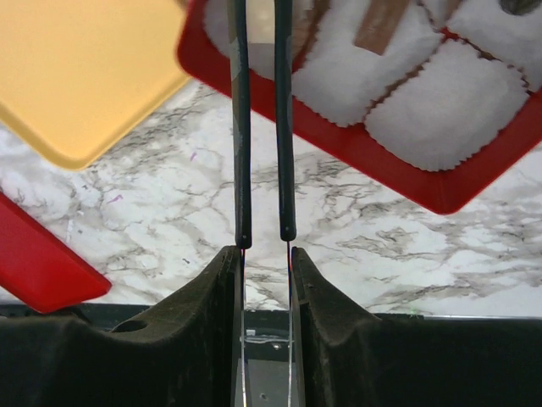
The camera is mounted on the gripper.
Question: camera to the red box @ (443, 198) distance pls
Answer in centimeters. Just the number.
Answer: 24.3

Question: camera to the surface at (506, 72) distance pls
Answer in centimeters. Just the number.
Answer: 21.7

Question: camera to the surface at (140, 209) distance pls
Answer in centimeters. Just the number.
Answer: 40.1

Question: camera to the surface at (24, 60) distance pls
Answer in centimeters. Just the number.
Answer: 30.8

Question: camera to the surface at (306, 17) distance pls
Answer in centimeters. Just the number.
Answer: 21.3

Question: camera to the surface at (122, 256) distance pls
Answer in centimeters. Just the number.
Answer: 46.6

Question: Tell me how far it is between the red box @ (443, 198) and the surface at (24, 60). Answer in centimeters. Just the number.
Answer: 34.6

